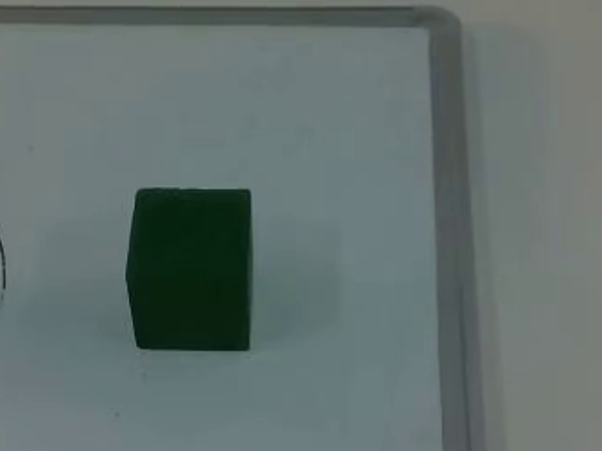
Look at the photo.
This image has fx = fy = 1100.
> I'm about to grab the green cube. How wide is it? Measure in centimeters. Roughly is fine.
5 cm
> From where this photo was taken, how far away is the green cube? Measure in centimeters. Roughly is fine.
44 cm
